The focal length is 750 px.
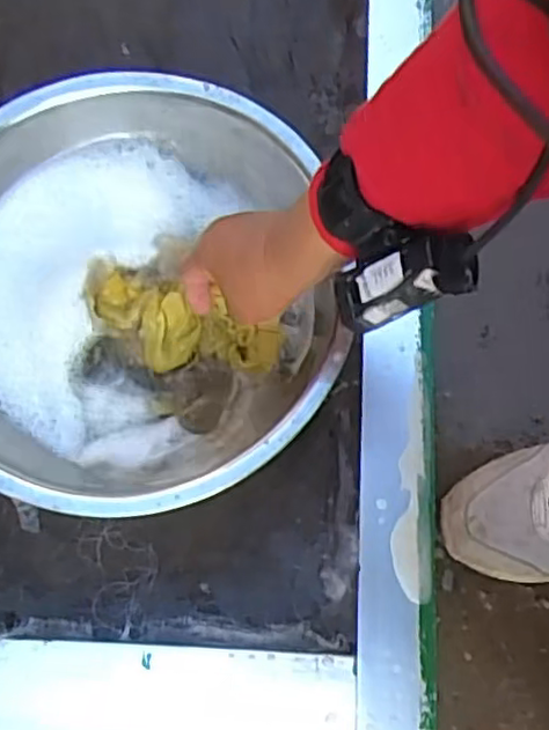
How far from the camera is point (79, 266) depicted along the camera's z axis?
1.953ft

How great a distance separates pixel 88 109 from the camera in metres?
0.603

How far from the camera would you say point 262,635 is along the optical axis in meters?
0.531

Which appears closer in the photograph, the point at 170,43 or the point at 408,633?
the point at 408,633

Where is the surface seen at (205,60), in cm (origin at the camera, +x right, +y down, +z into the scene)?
(-6.5, -28.3, 71.4)

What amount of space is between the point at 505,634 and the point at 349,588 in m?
0.121

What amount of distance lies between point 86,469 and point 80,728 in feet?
0.593

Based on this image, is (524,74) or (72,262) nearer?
(524,74)

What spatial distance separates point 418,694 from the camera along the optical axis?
51.5 centimetres

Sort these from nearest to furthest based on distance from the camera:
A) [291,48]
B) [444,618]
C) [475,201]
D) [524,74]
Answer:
[524,74] → [475,201] → [444,618] → [291,48]

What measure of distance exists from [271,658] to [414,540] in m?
0.133

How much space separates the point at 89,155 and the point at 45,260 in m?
0.098

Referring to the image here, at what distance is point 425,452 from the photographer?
0.571 m

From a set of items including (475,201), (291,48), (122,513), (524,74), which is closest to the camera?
(524,74)

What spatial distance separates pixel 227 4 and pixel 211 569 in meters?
0.500

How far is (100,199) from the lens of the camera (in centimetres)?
61.6

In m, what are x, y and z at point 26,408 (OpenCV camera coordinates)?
(-0.193, 0.035, 0.574)

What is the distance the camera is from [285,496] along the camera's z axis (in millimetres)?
582

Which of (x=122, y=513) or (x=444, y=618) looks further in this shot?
(x=444, y=618)

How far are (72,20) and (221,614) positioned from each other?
1.812 feet

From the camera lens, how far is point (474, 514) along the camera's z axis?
53.8 centimetres

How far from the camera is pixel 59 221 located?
1.990 feet

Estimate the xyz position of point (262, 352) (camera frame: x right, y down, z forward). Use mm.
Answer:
(-10, -9, 591)
